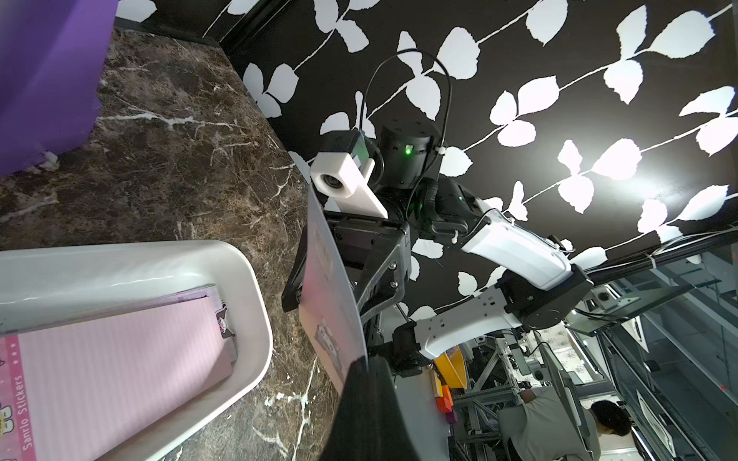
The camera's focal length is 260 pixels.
- State the distance between the gripper fingertips and the white storage box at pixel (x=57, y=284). Measure in centimeters. Just the number.
= 29.6
